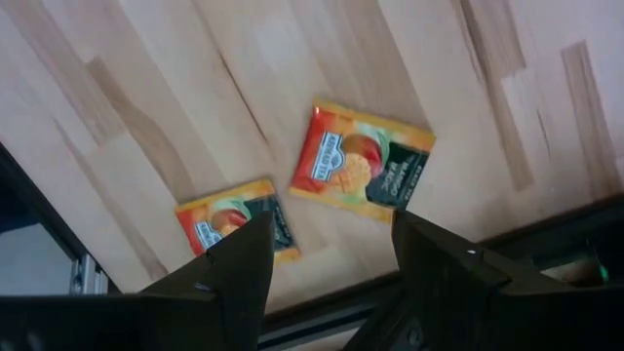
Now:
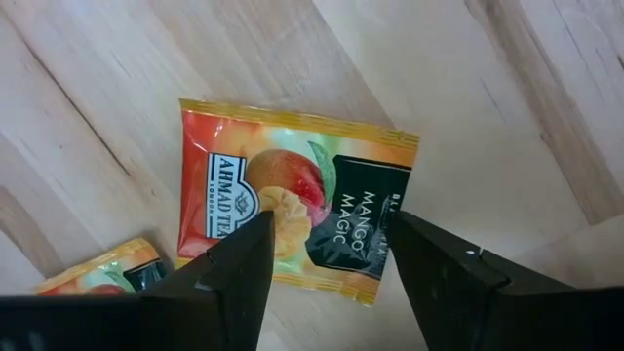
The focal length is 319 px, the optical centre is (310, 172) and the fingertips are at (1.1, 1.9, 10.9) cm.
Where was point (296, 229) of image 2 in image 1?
[362, 179]
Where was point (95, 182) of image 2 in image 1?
[240, 142]
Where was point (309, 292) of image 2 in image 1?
[362, 217]
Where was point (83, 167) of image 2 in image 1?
[235, 132]
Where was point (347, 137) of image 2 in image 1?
[398, 132]
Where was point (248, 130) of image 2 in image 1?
[347, 121]
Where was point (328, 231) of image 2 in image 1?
[379, 182]
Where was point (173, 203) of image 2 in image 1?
[291, 158]
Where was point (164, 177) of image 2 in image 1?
[290, 142]
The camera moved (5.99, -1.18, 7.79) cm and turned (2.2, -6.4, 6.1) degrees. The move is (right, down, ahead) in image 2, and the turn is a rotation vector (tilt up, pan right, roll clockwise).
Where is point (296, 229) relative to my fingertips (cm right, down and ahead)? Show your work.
Match in image 1: (362, 179)
Lens distortion: small
Corrected for the turn = (362, 179) rotated by (-2.2, 6.4, -6.1) degrees = (401, 184)
Shift in x = 401 - 296 = 105 px
Pixels from centre = 401 - 310 = 91 px
Depth = (focal length * move right - pixels from centre * move ahead) / shift = (319 * 5.99 - 91 * 7.79) / 105 = (1910.81 - 708.89) / 105 = 1201.92 / 105 = 11.4 cm
Right of the camera = (x - centre x) * depth / focal length = (296 - 310) * 11.4 / 319 = -0.5 cm
Down from the camera = (y - centre y) * depth / focal length = (229 - 172) * 11.4 / 319 = 2.0 cm
Offset = (right, down, depth) - fingertips = (-0.5, 2.0, 11.4) - (1.1, 1.9, 10.9) = (-1.6, 0.1, 0.5) cm
Between the fingers? yes
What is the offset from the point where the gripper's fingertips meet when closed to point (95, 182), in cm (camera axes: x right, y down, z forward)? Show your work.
Match in image 1: (240, 142)
Lens distortion: small
Corrected for the turn = (240, 142) rotated by (-2.2, 6.4, -6.1) degrees = (275, 160)
Shift in x = 275 - 95 = 180 px
Pixels from centre = 275 - 310 = -35 px
Depth = (focal length * move right - pixels from centre * move ahead) / shift = (319 * 5.99 - (-35) * 7.79) / 180 = (1910.81 - (-272.65)) / 180 = 2183.46 / 180 = 12.1 cm
Right of the camera = (x - centre x) * depth / focal length = (95 - 310) * 12.1 / 319 = -8.2 cm
Down from the camera = (y - centre y) * depth / focal length = (182 - 172) * 12.1 / 319 = 0.4 cm
Offset = (right, down, depth) - fingertips = (-8.2, 0.4, 12.1) - (1.1, 1.9, 10.9) = (-9.3, -1.5, 1.2) cm
Between the fingers? no
